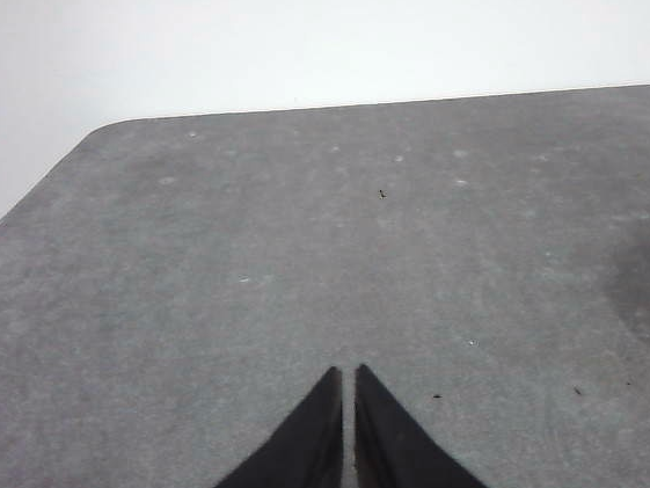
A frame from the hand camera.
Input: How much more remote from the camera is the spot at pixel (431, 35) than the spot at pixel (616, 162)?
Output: 0.156 m
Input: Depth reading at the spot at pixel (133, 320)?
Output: 0.343 m
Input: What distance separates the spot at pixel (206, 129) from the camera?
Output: 0.667 m
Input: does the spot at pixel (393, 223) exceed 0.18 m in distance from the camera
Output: Yes
